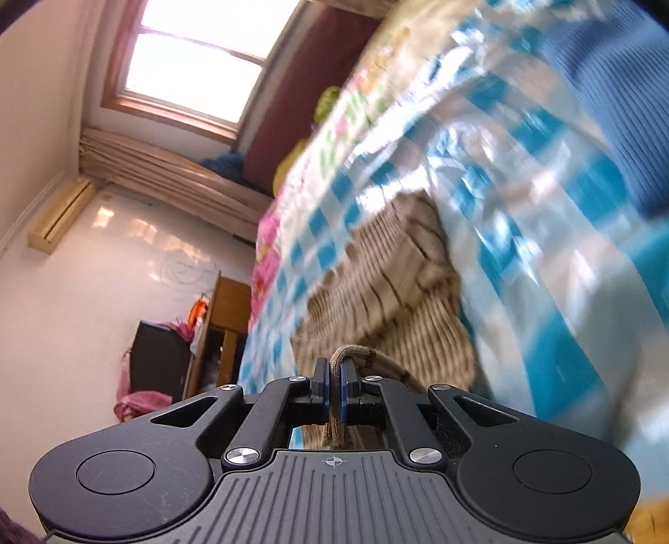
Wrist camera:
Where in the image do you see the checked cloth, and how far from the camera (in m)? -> (544, 259), 0.2 m
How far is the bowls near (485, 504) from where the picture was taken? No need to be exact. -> not in view
